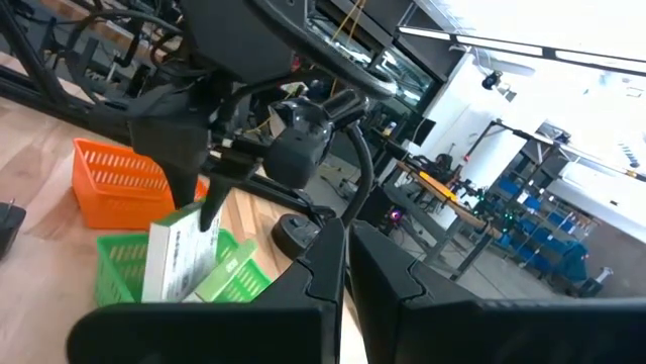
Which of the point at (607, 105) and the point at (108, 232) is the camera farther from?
the point at (607, 105)

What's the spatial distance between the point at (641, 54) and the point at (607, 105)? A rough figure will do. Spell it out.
one hundred sixty centimetres

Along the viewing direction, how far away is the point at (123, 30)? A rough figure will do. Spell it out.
one hundred forty-one centimetres

